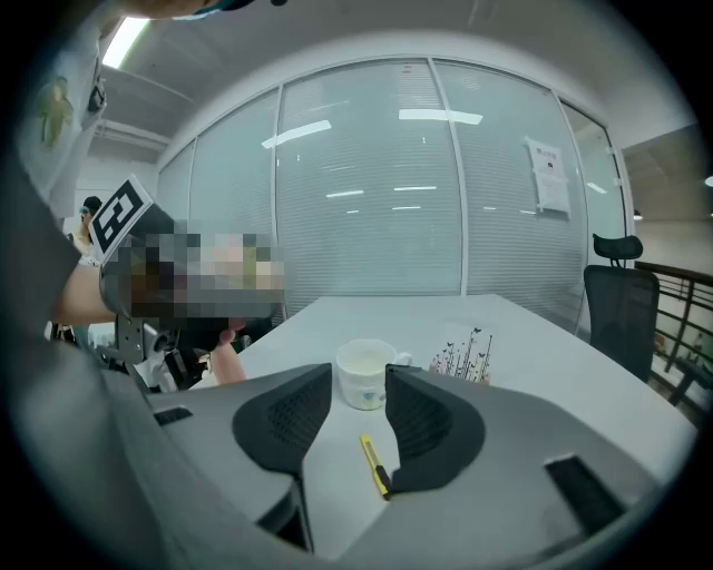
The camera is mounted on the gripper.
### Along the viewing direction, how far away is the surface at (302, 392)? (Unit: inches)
Approx. 2.9 inches.

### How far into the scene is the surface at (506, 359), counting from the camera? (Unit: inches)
Approx. 12.0 inches.

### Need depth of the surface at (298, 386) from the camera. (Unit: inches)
Approx. 2.8 inches.

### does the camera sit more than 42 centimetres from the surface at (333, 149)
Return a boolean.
True

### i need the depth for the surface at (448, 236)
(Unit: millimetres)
Approx. 815 millimetres.

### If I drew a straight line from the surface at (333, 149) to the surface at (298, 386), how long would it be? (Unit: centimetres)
Approx. 114.9 centimetres.

